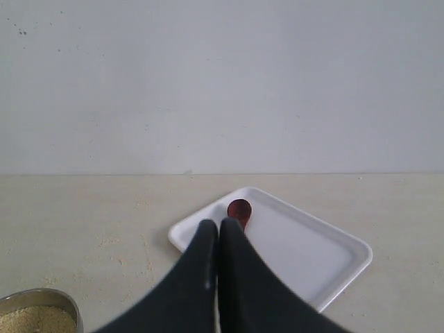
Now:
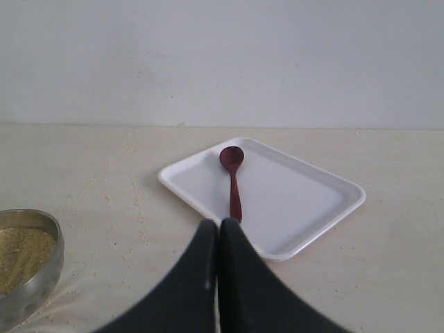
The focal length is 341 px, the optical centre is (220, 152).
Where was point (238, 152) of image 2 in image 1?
[245, 206]
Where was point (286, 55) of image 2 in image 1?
[287, 107]
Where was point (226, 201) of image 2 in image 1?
hidden
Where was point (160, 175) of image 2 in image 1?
[170, 234]
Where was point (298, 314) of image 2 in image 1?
on the gripper
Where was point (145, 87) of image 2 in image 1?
[152, 139]
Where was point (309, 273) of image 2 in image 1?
out of view
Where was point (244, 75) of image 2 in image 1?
[248, 126]
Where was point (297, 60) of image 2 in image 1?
[298, 111]
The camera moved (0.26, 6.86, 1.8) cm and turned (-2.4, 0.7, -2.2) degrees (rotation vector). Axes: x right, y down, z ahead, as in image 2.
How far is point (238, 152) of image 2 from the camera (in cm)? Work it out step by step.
Same point in image 1: (245, 206)
Lens distortion: small
Without the rotation = (245, 206) rotated by (2.4, -0.7, 2.2) degrees = (239, 192)
Shift in y = 192 - 152 = 40 px
Pixels from centre = 192 - 152 = 40 px
Depth = (focal length × move down - pixels from centre × move ahead) / shift = (341 × 6.86 - 40 × 1.8) / 40 = (2339.26 - 72) / 40 = 2267.26 / 40 = 56.7 cm
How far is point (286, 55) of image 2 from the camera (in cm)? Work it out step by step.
Same point in image 1: (287, 107)
Lens distortion: small
Without the rotation = (287, 107) rotated by (2.4, -0.7, 2.2) degrees = (285, 95)
Shift in y = 95 - 55 = 40 px
Pixels from centre = 95 - 152 = -57 px
Depth = (focal length × move down - pixels from centre × move ahead) / shift = (341 × 6.86 - (-57) × 1.8) / 40 = (2339.26 - (-102.6)) / 40 = 2441.86 / 40 = 61.0 cm
